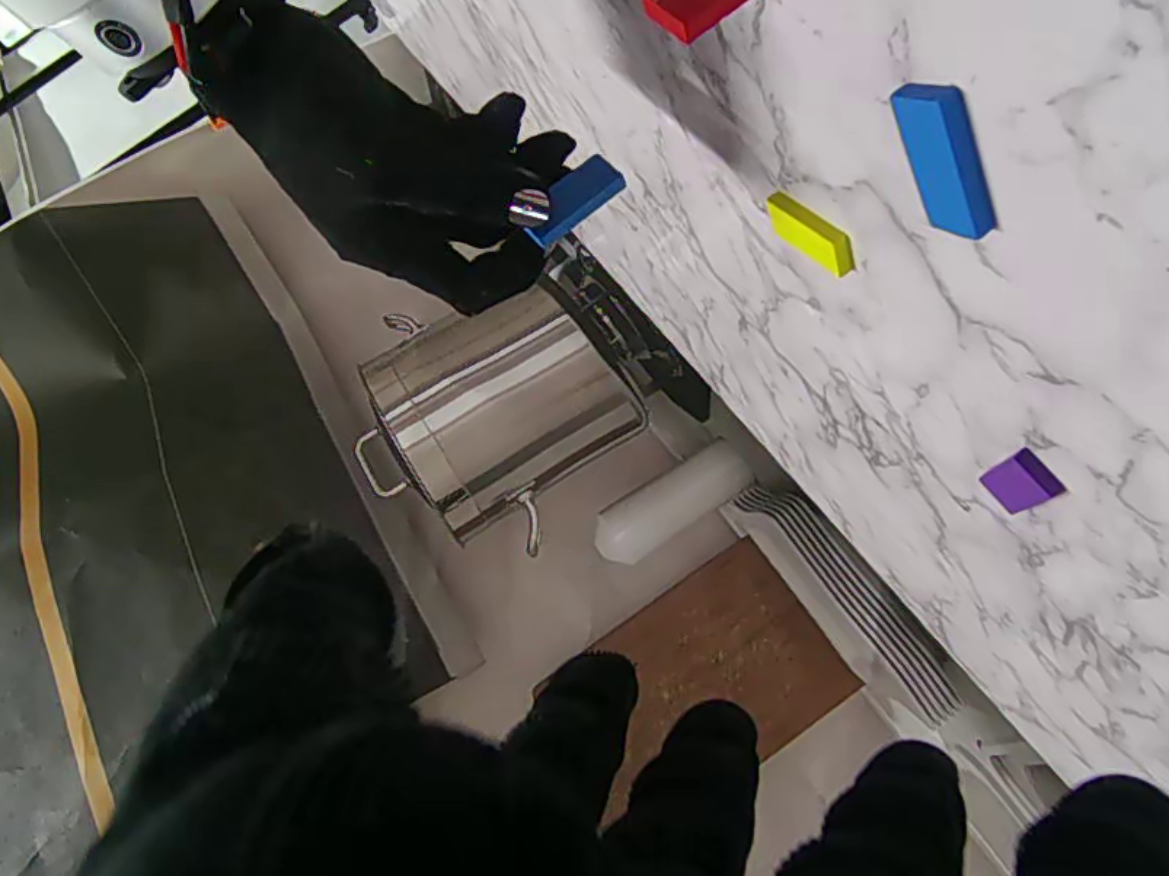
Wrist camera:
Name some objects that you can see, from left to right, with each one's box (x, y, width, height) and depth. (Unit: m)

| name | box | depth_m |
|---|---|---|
| stainless steel pot | [355, 288, 291, 268] | 0.855 |
| brown wooden board | [594, 538, 268, 281] | 0.704 |
| white cylinder | [595, 441, 159, 124] | 0.761 |
| yellow block | [769, 192, 86, 84] | 0.317 |
| purple block | [980, 448, 86, 67] | 0.304 |

